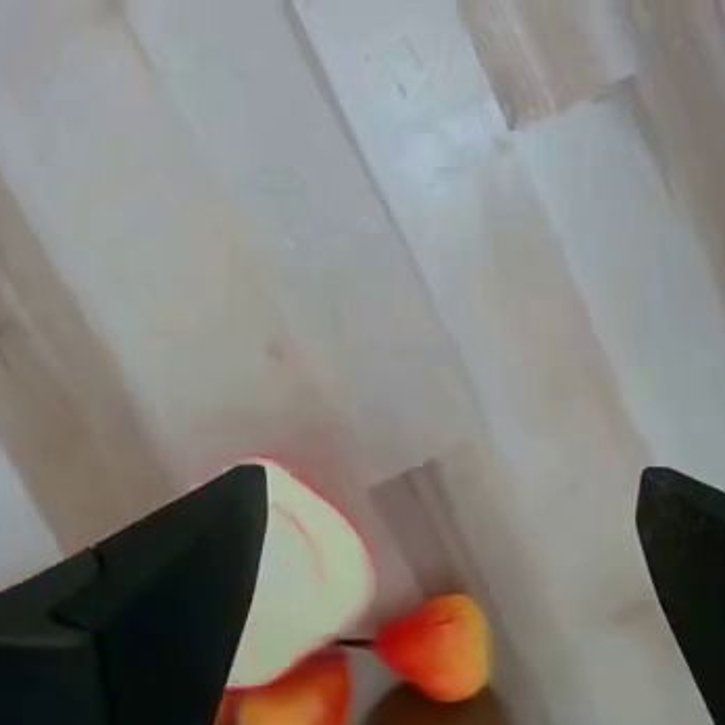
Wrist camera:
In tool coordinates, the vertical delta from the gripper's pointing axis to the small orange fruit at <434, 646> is 8.8 centimeters down.
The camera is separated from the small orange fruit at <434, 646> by 19.9 centimeters.
